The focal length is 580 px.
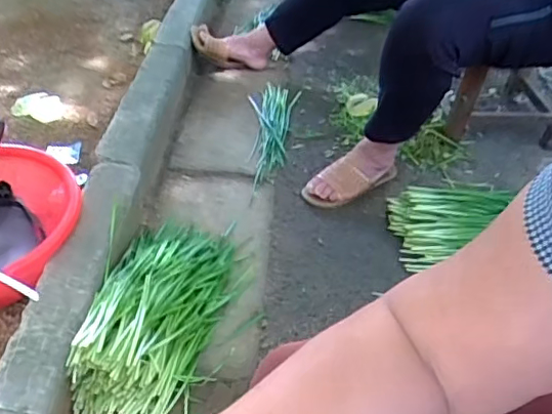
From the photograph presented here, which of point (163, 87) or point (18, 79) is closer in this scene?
point (163, 87)

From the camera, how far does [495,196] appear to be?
117.6cm

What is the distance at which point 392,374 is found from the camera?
1.057 feet

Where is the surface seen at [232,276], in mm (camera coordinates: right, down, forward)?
(-79, 127, 1063)

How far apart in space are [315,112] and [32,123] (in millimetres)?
707

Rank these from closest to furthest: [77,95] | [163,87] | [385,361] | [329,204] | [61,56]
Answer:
[385,361] < [329,204] < [163,87] < [77,95] < [61,56]

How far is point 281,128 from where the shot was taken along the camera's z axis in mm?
1422

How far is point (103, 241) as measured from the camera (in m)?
0.952

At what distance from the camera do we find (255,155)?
1355 mm

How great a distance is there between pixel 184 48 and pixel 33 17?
27.60 inches

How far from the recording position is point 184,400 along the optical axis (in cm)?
87.9

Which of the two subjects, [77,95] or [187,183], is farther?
[77,95]

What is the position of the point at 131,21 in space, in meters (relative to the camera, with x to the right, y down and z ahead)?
(-0.471, -0.606, 1.869)

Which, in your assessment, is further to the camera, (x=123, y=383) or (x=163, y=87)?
(x=163, y=87)

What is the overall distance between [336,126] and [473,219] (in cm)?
45.3

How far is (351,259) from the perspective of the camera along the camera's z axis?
1.110m

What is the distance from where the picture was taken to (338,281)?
3.502 ft

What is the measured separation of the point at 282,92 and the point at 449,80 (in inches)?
25.67

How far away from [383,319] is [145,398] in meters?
0.584

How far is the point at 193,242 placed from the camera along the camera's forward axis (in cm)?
110.0

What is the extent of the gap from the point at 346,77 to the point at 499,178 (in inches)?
20.10

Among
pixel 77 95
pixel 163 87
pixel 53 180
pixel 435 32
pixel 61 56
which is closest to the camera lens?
pixel 435 32

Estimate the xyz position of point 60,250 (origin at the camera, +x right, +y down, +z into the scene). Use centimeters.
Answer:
(-34.5, 7.0, 91.4)
